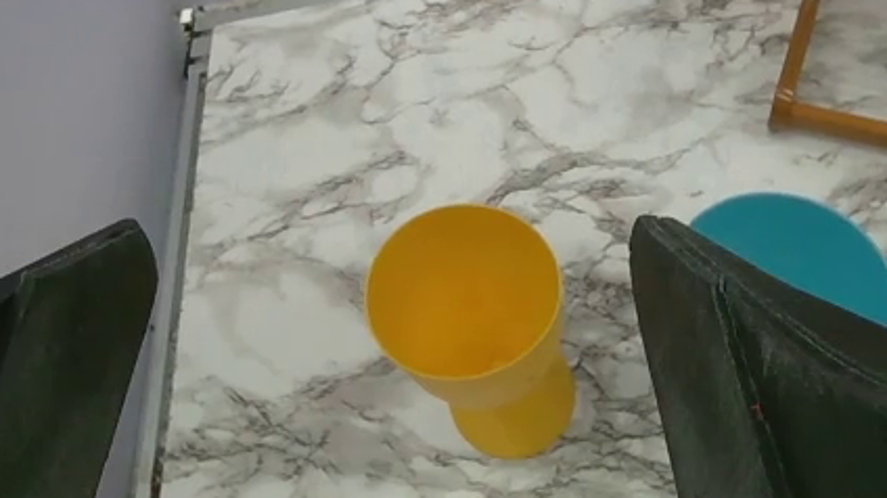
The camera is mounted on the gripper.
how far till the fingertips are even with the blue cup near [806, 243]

10.4 cm

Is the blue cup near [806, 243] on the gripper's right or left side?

right

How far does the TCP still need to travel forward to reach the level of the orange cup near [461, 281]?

12.3 cm

